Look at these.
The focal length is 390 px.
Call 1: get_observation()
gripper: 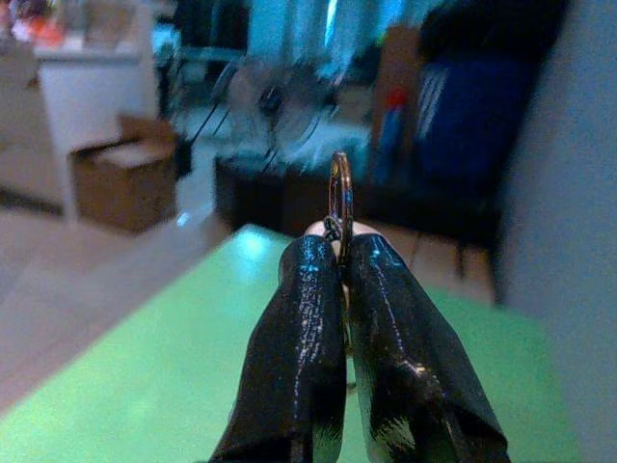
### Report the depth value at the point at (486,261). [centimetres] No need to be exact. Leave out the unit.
82

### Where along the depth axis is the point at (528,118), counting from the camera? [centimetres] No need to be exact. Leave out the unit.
88

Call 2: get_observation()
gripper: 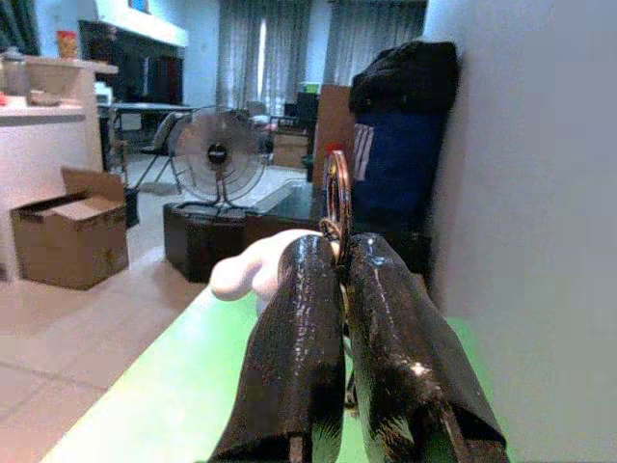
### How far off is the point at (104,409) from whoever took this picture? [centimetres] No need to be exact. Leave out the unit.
42

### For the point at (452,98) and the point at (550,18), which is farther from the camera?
point at (452,98)

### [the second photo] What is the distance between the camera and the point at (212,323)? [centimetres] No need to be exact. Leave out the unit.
58

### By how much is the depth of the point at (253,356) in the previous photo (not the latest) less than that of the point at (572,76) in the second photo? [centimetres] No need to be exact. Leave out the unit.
34

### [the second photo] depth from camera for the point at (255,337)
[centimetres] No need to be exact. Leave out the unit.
7

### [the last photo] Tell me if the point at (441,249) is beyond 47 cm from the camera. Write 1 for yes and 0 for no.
1

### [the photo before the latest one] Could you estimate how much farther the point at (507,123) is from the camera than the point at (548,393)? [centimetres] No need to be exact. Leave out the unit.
56

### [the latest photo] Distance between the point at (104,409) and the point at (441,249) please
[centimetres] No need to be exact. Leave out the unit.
73

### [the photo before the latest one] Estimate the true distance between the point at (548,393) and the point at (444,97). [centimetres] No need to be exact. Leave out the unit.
76

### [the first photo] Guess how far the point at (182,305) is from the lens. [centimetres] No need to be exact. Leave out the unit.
46

